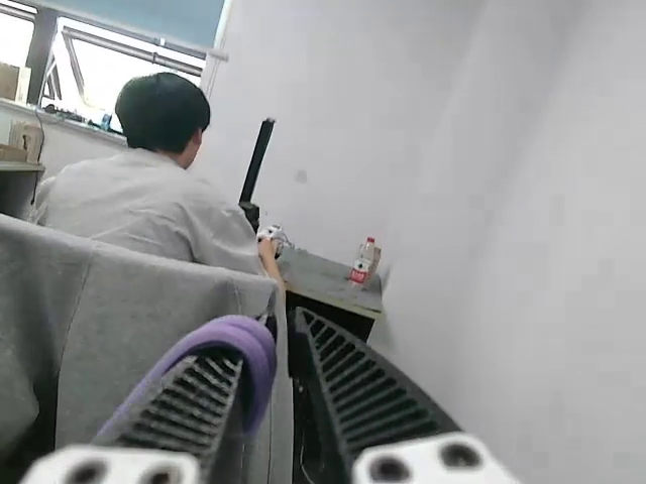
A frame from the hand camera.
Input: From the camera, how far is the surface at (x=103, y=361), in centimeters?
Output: 61.2 cm
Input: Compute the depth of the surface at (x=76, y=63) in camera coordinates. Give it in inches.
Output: 96.5 in
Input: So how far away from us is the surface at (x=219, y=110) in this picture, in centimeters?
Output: 233.9 cm
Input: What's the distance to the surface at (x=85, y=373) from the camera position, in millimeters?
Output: 604 mm
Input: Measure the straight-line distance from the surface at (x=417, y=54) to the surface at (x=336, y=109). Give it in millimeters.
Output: 448 mm
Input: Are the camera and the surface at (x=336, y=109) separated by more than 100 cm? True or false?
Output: true
